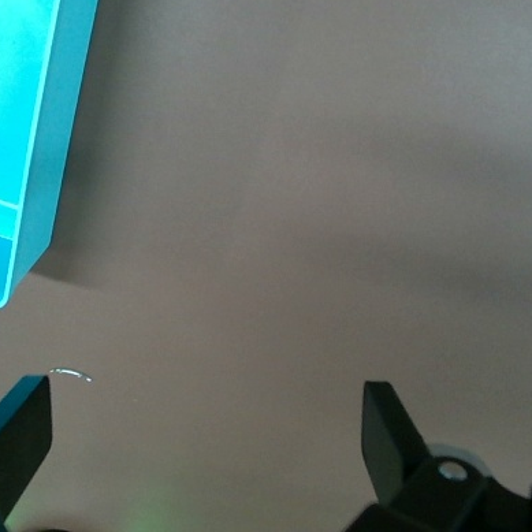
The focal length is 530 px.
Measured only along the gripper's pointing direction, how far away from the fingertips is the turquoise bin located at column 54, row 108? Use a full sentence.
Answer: Depth-wise, along the approach, the turquoise bin located at column 54, row 108 lies in front of the fingers by 0.251 m.
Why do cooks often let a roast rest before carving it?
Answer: Resting helps the meat keep more of its juices when it is cut.
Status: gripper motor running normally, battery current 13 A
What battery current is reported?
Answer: 13 A
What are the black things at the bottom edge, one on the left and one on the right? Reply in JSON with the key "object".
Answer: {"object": "gripper fingers"}
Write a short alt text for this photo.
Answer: Gripper above a mostly empty surface
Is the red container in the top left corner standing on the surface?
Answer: The container there is turquoise, not red.
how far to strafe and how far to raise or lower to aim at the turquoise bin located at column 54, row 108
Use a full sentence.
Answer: The sideways and vertical offset from the gripper's axis to the turquoise bin located at column 54, row 108 is 0.133 m to the left and 0.118 m up.
